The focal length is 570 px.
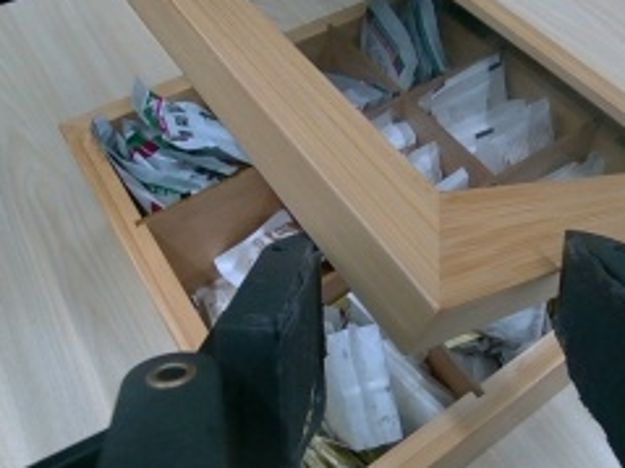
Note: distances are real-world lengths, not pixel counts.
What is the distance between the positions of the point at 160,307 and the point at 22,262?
5.98 inches

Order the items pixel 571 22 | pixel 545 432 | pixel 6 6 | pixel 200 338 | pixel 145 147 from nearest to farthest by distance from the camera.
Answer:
1. pixel 200 338
2. pixel 545 432
3. pixel 145 147
4. pixel 571 22
5. pixel 6 6

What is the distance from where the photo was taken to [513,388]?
0.195 meters

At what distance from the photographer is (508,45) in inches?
11.91

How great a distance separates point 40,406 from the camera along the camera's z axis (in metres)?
0.291

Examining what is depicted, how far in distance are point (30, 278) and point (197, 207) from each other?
0.130 m

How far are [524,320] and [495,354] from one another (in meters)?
0.022

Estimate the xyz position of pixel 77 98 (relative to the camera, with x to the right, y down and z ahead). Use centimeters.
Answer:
(-16.1, -9.4, 41.9)

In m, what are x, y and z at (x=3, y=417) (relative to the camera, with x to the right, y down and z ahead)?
(-0.144, 0.087, 0.290)

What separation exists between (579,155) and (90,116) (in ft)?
0.798

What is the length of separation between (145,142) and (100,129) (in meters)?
0.021

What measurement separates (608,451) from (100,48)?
43.0cm

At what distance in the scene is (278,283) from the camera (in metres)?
0.082

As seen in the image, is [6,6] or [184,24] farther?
[6,6]

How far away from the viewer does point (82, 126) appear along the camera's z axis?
291mm

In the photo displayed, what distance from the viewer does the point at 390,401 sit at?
0.632 ft

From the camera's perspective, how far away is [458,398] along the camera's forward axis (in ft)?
0.687

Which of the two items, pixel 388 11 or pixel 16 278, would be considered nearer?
pixel 388 11

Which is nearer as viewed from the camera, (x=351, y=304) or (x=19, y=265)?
(x=351, y=304)

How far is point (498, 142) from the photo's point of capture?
27.7 cm

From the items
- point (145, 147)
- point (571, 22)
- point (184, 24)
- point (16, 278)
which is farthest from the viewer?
point (571, 22)

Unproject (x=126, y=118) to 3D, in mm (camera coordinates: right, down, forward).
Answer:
(-90, -57, 295)

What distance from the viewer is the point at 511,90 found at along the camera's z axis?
306mm
